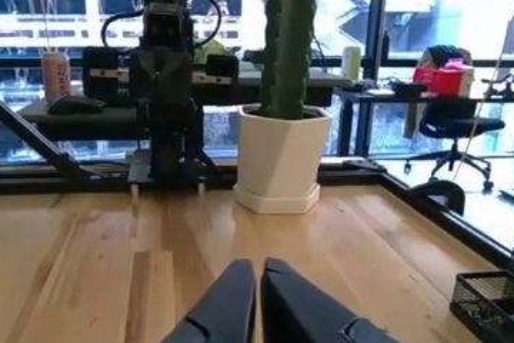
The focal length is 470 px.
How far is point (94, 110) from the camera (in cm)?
108.6
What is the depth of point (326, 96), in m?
1.086
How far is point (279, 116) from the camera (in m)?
0.644
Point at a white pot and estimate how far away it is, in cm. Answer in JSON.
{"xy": [283, 143], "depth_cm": 61.9}
